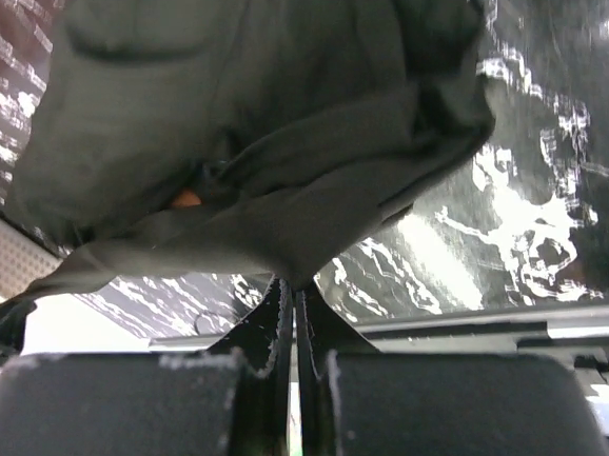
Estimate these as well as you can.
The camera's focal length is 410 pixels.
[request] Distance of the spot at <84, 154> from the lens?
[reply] Depth: 14.5 in.
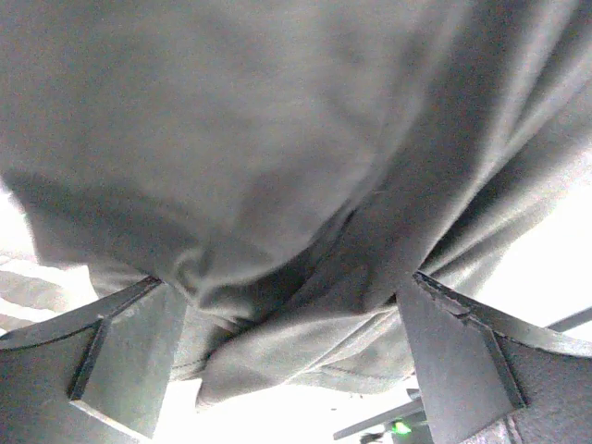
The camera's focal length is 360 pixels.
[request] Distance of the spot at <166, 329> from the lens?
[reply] Depth: 4.7 in.
